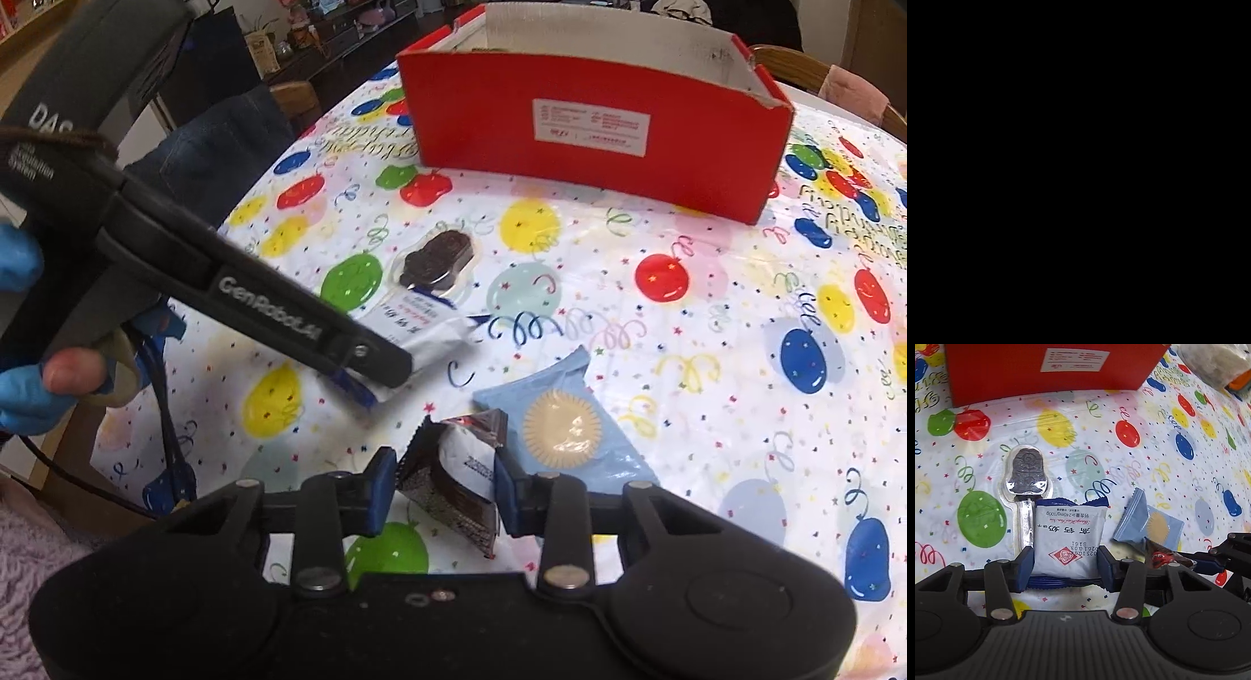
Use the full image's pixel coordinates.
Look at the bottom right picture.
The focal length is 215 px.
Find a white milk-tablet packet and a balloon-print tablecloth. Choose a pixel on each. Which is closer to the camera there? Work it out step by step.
White milk-tablet packet: at (1069, 534), depth: about 15.5 cm
Balloon-print tablecloth: at (1124, 404), depth: about 28.0 cm
Depths: 15.5 < 28.0
Answer: white milk-tablet packet
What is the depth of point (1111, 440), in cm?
24.9
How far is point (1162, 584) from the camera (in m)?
0.09
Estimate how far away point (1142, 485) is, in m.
0.24
